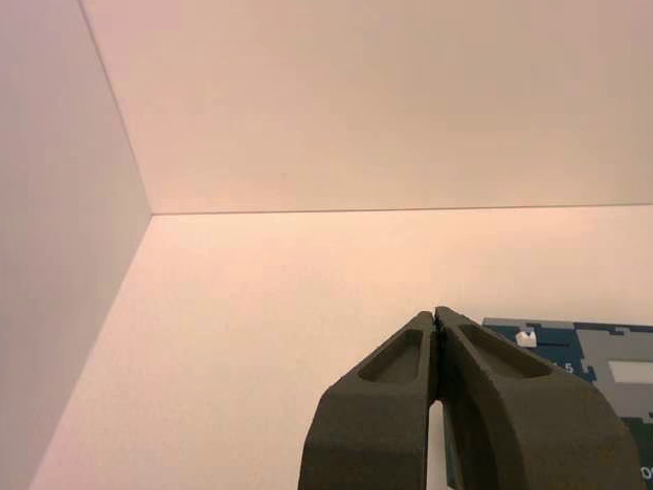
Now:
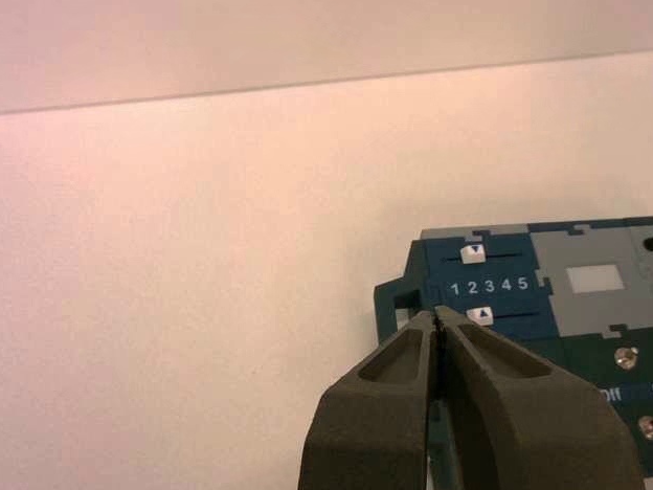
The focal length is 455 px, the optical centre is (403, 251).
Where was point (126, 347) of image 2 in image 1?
[230, 393]
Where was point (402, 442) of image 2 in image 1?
on the gripper
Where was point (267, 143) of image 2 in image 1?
[359, 250]
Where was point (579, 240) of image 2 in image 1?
[620, 339]
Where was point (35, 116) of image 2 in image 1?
[191, 217]
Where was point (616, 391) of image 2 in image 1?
out of view
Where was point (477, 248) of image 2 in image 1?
[530, 334]
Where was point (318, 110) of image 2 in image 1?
[401, 229]
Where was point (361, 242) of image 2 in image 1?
hidden
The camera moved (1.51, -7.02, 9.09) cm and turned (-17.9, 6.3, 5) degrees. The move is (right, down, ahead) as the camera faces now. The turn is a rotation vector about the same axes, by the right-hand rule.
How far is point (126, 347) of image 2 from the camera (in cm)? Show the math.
Match in image 1: (230, 393)
Lens distortion: small
Corrected for the turn = (230, 393) rotated by (17.9, -6.3, -5) degrees = (188, 266)
Disparity in y = 266 - 347 = -81 px
Pixels from centre = 266 - 251 = 15 px
Depth = (focal length × move down - pixels from centre × move ahead) / disparity = (455 × (-7.02) - 15 × 9.09) / (-81) = (-3194.1 - 136.35) / (-81) = -3330.45 / (-81) = 41.1 cm
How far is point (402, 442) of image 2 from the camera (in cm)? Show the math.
Match in image 1: it moves with the camera, so can't triangulate
Depth ≈ 7.0 cm
